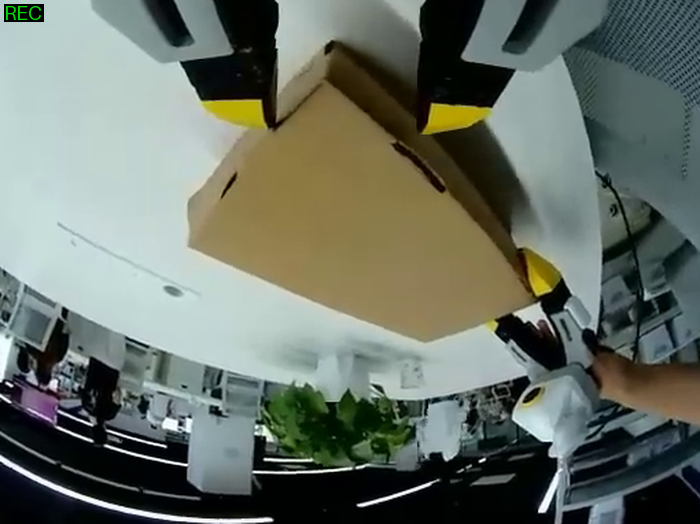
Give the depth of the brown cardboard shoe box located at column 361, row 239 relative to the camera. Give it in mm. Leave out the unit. 163
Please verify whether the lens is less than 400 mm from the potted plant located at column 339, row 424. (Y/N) N
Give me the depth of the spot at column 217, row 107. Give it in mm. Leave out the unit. 83
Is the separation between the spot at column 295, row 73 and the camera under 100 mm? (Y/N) N
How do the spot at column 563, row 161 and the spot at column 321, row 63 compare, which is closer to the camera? spot at column 321, row 63
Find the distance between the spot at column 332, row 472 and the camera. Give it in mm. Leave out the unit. 4998
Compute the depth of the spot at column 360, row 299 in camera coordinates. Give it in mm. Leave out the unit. 227
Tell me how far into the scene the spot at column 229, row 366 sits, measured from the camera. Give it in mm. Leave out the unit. 950
